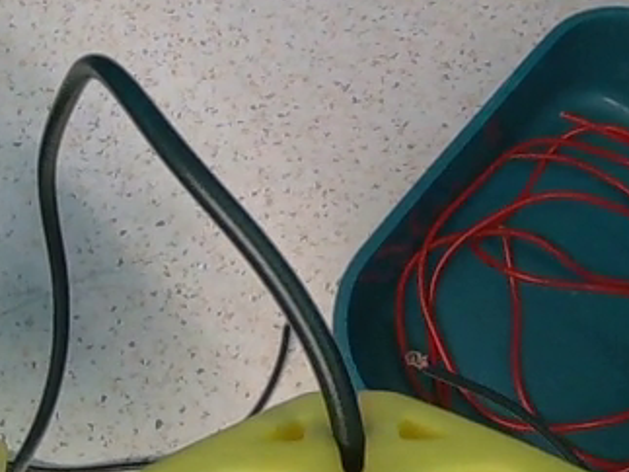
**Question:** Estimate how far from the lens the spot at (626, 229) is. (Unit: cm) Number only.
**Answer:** 38.3

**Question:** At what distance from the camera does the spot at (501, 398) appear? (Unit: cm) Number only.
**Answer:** 33.8

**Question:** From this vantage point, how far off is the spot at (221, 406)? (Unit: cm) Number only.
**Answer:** 35.3

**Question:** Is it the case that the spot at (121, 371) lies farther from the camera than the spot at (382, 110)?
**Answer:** no

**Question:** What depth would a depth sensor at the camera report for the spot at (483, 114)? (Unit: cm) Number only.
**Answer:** 33.7

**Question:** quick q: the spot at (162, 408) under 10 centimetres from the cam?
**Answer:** no

